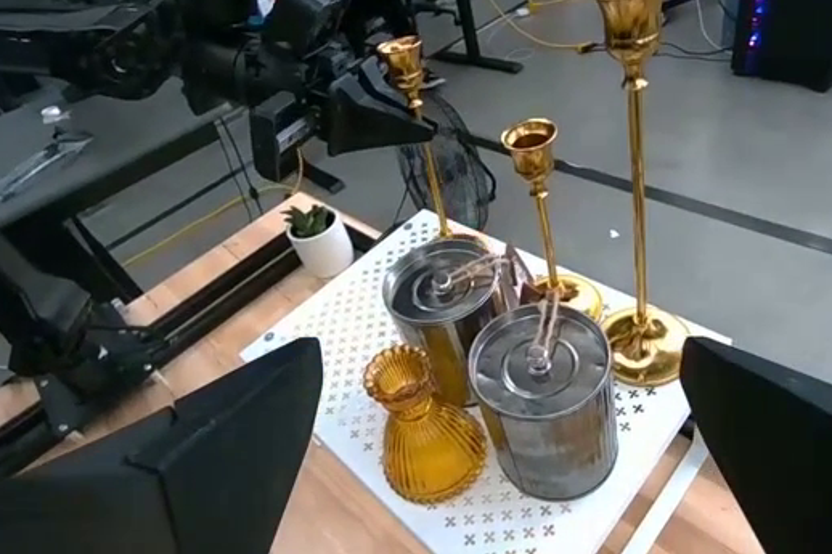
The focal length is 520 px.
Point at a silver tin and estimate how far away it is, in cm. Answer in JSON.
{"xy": [546, 410], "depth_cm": 25.2}
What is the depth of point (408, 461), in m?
0.311
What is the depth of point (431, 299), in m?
0.325
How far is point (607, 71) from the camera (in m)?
2.927
